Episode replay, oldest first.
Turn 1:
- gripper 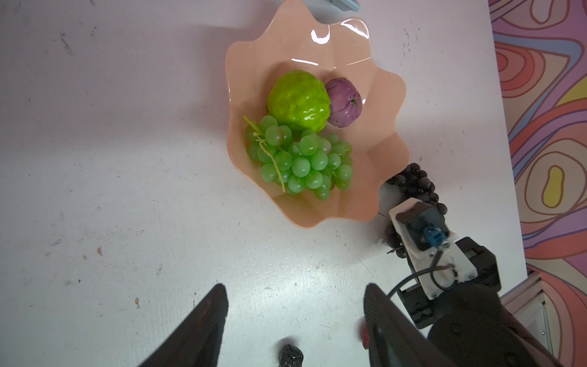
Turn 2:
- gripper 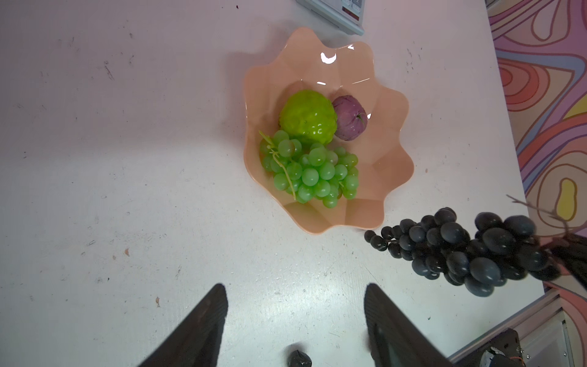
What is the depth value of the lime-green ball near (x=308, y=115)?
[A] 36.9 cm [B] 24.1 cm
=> B
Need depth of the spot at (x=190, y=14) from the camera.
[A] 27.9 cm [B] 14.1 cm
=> A
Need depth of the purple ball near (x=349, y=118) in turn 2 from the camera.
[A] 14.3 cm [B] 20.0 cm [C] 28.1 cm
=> C
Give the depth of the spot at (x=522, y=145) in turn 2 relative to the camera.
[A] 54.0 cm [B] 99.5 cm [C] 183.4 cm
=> A
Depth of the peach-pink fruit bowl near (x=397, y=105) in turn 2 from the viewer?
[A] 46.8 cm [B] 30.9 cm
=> B
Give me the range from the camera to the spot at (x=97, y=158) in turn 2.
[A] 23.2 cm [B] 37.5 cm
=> A
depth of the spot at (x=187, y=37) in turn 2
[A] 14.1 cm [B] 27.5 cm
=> B
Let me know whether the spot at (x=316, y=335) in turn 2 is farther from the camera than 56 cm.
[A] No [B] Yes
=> A
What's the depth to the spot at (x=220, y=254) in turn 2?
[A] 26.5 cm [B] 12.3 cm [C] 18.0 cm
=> A
